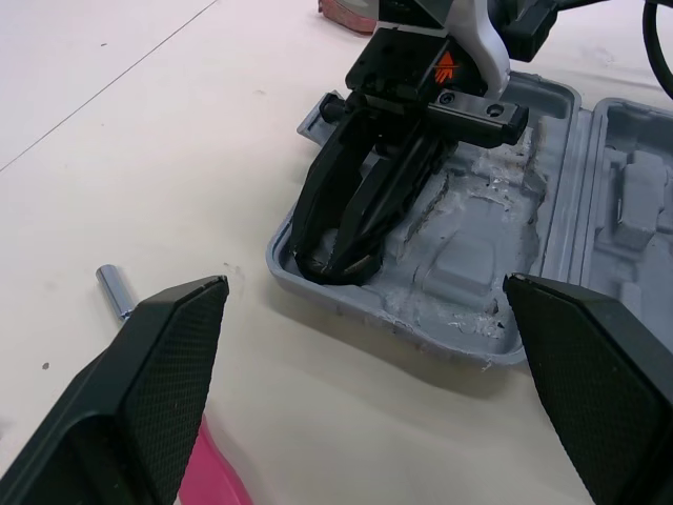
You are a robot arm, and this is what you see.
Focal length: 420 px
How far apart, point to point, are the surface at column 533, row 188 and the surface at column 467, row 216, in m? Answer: 0.04 metres
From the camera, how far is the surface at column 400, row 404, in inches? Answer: 7 inches
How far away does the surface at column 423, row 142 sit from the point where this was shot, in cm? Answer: 18 centimetres
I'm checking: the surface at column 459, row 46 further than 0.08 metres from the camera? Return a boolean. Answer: True
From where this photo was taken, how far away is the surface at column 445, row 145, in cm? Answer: 18 centimetres
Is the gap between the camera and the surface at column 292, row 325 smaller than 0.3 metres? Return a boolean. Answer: True
